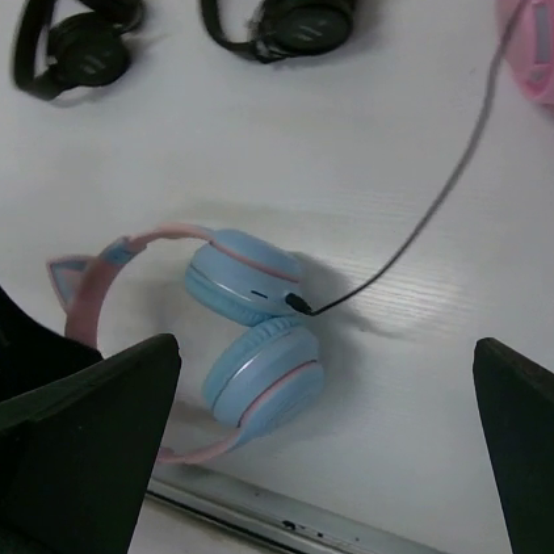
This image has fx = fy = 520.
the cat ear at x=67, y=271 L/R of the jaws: left
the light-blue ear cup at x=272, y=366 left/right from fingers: left: 4 cm
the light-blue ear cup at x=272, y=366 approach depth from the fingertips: 8 cm
